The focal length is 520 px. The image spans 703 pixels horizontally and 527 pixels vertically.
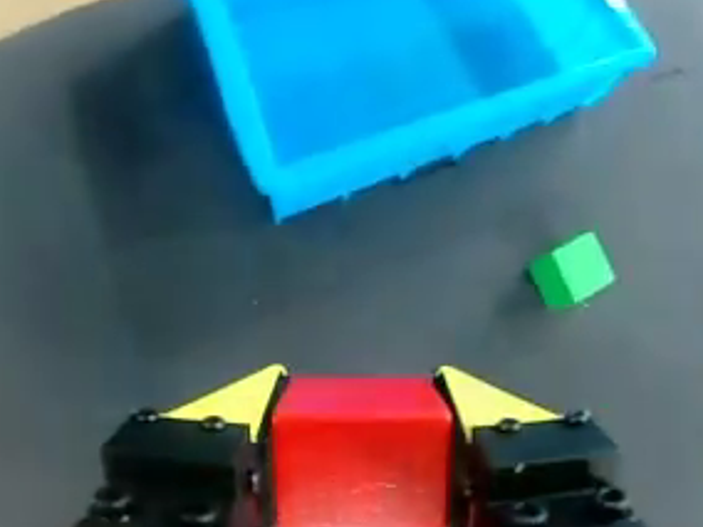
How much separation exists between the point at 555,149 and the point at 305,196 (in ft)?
0.523

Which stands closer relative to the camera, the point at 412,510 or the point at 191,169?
the point at 412,510

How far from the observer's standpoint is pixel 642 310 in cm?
27.9

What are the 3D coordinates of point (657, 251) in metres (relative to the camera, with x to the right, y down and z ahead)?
(0.192, -0.001, 0.289)

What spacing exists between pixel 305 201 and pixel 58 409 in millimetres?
171

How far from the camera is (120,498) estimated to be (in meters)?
0.072

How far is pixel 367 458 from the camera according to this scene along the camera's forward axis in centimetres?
9.2

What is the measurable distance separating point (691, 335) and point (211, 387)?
284 millimetres

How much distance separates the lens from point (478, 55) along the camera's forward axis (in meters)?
0.299

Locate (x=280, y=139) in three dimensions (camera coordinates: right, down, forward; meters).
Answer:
(-0.038, -0.066, 0.274)

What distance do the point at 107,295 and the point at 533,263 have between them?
8.88 inches

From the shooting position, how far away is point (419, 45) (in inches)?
11.62

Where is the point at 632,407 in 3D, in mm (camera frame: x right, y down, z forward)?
(161, 89, 265)

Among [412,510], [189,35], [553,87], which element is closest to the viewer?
[412,510]

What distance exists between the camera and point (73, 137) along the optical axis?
266 millimetres

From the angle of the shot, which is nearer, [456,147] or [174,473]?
[174,473]

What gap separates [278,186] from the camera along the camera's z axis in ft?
0.658

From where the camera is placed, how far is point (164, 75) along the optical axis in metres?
0.280

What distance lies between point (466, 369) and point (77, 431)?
0.664 feet

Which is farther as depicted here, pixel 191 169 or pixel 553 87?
pixel 191 169

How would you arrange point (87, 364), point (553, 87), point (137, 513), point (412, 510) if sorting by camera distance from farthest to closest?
point (87, 364), point (553, 87), point (412, 510), point (137, 513)

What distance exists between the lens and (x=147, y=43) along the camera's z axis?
0.283m
